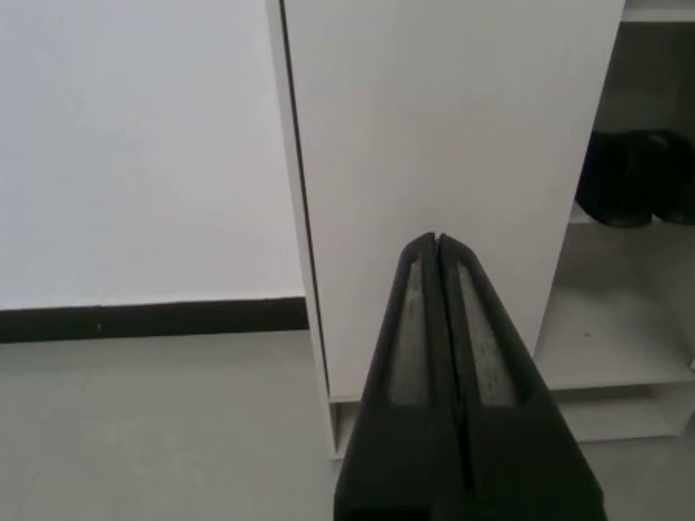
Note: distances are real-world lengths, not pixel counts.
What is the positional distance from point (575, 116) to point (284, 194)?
0.43 metres

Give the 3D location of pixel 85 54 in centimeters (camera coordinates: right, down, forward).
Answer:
(-30.4, -24.0, 62.1)

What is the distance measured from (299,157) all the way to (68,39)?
0.40m

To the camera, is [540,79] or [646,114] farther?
[646,114]

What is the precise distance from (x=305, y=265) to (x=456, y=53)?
0.21m

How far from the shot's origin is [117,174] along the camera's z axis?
711mm

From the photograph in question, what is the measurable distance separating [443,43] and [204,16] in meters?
0.36

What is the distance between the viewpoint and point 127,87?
2.104 feet

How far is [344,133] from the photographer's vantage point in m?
0.38

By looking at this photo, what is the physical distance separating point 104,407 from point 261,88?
52.7cm

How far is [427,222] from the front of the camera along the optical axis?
0.44 metres

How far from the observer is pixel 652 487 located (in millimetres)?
630

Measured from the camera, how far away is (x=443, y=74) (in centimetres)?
35.9

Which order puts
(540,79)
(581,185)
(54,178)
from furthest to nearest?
(54,178) → (581,185) → (540,79)

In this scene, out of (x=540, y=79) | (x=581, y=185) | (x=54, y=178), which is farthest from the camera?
(x=54, y=178)

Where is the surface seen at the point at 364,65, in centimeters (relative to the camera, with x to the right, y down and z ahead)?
(1.2, -13.5, 35.2)

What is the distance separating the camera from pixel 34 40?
2.014 ft

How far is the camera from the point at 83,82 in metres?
0.64

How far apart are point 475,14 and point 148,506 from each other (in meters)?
0.68

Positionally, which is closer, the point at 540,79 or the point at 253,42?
the point at 540,79

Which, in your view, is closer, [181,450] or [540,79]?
[540,79]

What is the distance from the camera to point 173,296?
0.83 meters

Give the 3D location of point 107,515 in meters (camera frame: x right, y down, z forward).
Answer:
(-0.305, 0.326, 0.661)
